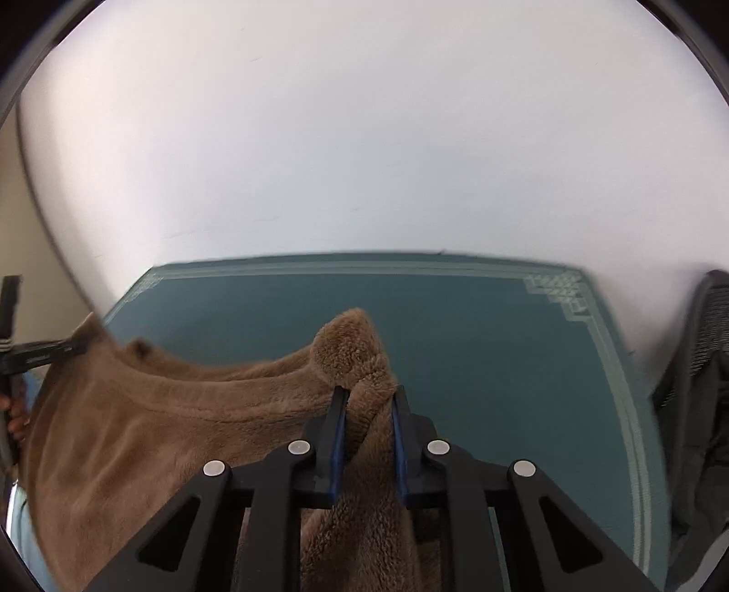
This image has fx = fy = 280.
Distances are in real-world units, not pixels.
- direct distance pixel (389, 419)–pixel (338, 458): 3.1 cm.
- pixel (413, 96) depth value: 21.2 cm.
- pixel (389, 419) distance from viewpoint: 10.1 cm.
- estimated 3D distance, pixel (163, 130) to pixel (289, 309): 32.8 cm.
